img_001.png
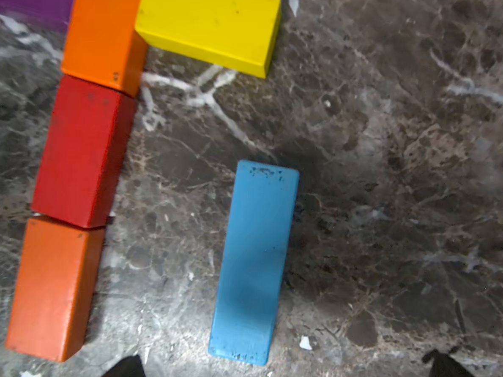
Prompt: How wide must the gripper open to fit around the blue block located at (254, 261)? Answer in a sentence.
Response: I'd estimate 0.028 meters.

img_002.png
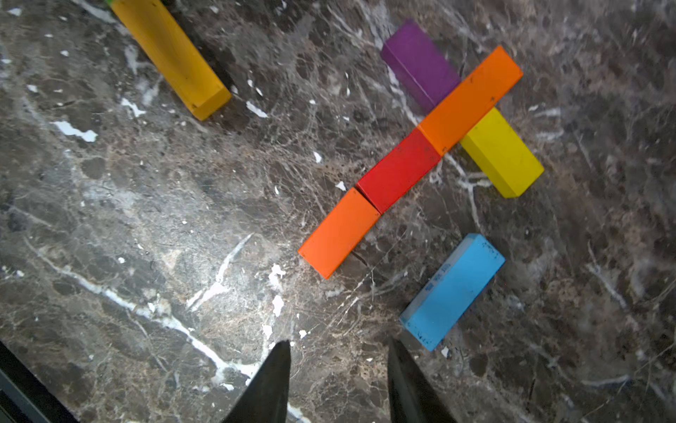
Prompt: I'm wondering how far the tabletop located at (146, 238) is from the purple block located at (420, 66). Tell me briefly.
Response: Around 0.240 meters.

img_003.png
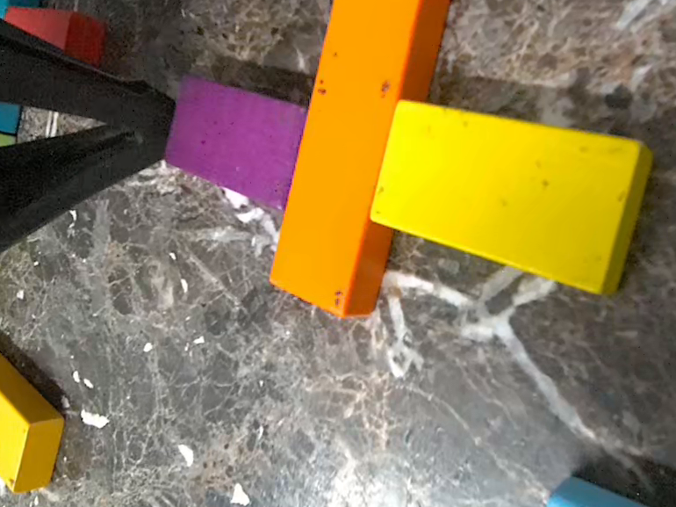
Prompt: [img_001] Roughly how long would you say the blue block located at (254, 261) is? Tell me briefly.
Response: around 0.086 meters

